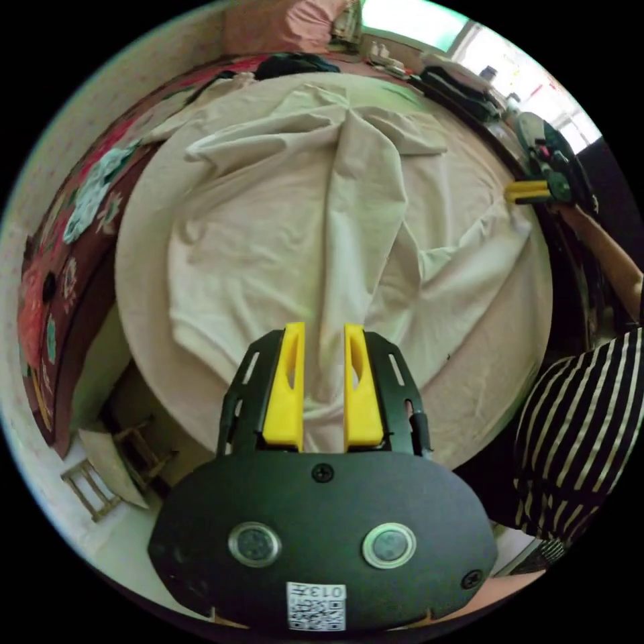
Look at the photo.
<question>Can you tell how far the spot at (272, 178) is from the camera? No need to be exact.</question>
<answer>18 cm.</answer>
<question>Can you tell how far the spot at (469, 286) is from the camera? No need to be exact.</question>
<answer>19 cm.</answer>
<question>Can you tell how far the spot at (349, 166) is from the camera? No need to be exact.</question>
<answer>19 cm.</answer>
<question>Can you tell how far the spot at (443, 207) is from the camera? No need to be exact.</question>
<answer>19 cm.</answer>
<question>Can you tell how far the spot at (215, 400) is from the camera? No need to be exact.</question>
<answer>17 cm.</answer>
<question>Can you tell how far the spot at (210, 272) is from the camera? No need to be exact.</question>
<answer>17 cm.</answer>
